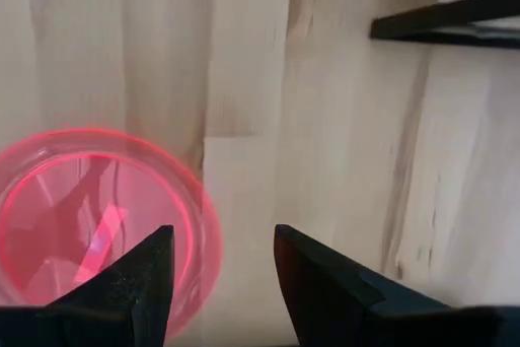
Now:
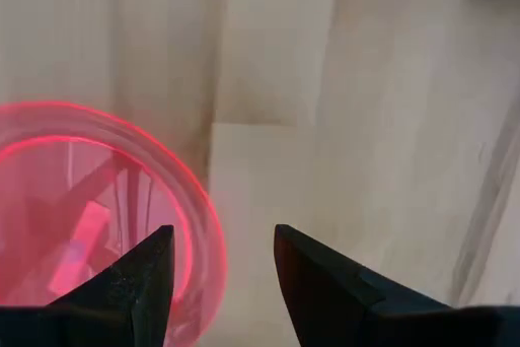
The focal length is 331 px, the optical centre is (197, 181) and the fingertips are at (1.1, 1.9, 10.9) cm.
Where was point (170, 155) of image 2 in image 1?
[175, 162]
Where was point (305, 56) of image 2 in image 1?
[268, 83]
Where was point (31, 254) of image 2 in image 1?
[59, 251]
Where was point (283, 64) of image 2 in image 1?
[253, 90]
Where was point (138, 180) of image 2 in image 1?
[148, 184]
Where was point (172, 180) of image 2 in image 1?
[176, 181]
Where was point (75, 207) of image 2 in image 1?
[97, 210]
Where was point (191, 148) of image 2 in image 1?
[189, 155]
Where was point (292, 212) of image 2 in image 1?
[267, 201]
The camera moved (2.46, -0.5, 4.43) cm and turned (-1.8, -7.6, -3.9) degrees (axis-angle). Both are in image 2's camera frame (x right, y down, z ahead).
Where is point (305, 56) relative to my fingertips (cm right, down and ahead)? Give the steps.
Same point in image 1: (268, 83)
Lens distortion: small
Corrected for the turn = (268, 83) rotated by (1.8, 7.6, 3.9) degrees = (324, 74)
Parallax in x = 324 - 305 = 19 px
Pixels from centre = 324 - 197 = 127 px
Depth = (focal length · move right - pixels from centre · move ahead) / parallax = (331 · 2.46 - 127 · 4.43) / 19 = (814.26 - 562.61) / 19 = 251.65 / 19 = 13.2 cm
Right of the camera = (x - centre x) · depth / focal length = (305 - 197) · 13.2 / 331 = 4.3 cm
Down from the camera = (y - centre y) · depth / focal length = (56 - 181) · 13.2 / 331 = -5.0 cm
From the fingertips = (right, down, depth) - fingertips = (4.3, -5.0, 13.2) - (1.1, 1.9, 10.9) = (3.2, -6.9, 2.3) cm
Would the fingertips close on that exact spot? no
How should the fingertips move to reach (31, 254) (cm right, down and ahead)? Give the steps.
Same point in image 1: (59, 251)
Lens distortion: small
Corrected for the turn = (59, 251) rotated by (1.8, 7.6, 3.9) degrees = (105, 230)
Parallax in x = 105 - 31 = 74 px
Pixels from centre = 105 - 197 = -92 px
Depth = (focal length · move right - pixels from centre · move ahead) / parallax = (331 · 2.46 - (-92) · 4.43) / 74 = (814.26 - (-407.56)) / 74 = 1221.82 / 74 = 16.5 cm
Right of the camera = (x - centre x) · depth / focal length = (31 - 197) · 16.5 / 331 = -8.3 cm
Down from the camera = (y - centre y) · depth / focal length = (254 - 181) · 16.5 / 331 = 3.6 cm
From the fingertips = (right, down, depth) - fingertips = (-8.3, 3.6, 16.5) - (1.1, 1.9, 10.9) = (-9.4, 1.7, 5.6) cm
Would the fingertips close on that exact spot? no
